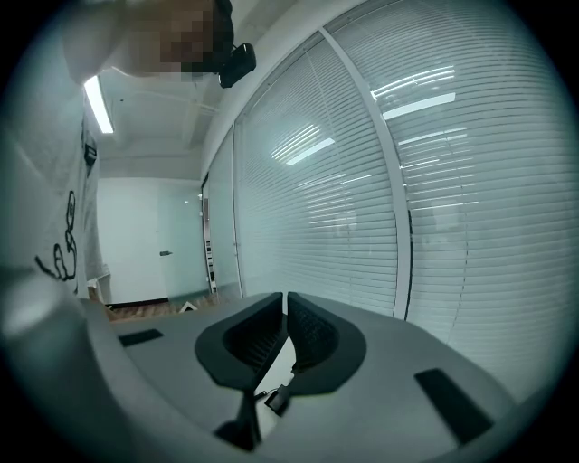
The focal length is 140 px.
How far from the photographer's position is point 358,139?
368mm

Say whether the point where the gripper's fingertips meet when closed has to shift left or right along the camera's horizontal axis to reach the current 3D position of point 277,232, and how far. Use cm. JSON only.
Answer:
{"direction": "left", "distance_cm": 6.0}

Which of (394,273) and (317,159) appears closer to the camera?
(394,273)

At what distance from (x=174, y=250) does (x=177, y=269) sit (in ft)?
1.213

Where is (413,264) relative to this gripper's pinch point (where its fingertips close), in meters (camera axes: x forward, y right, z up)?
(0.172, 0.328, -0.038)

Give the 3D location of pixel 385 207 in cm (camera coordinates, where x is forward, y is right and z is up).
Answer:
(33.6, 26.8, 6.2)

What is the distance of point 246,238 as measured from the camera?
946 millimetres

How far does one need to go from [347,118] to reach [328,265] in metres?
0.535

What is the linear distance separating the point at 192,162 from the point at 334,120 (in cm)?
321.4

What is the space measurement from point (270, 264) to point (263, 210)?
0.313 meters

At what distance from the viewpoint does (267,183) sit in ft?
2.422

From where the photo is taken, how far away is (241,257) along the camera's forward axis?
103.3cm

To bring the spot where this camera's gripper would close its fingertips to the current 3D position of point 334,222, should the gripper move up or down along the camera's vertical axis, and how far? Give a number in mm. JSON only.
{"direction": "up", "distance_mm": 80}

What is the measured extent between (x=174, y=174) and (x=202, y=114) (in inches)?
51.26

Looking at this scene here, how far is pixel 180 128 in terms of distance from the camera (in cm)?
187.7

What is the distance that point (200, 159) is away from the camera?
8.275ft

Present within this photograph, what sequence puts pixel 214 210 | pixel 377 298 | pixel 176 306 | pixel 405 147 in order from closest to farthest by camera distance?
1. pixel 405 147
2. pixel 377 298
3. pixel 214 210
4. pixel 176 306

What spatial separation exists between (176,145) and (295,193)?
3384 mm

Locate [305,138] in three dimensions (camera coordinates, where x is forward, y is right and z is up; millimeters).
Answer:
(527, 65, 394)

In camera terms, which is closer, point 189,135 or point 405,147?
point 405,147

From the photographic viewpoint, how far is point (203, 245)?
2.521 meters

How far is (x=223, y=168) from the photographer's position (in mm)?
1296

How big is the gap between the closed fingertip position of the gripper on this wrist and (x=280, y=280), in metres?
0.638

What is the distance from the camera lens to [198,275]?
2400mm

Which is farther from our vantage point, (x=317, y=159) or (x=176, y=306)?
(x=176, y=306)

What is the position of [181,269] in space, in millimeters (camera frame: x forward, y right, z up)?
(2163, -2094, -776)

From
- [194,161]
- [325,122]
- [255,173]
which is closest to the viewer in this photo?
[325,122]
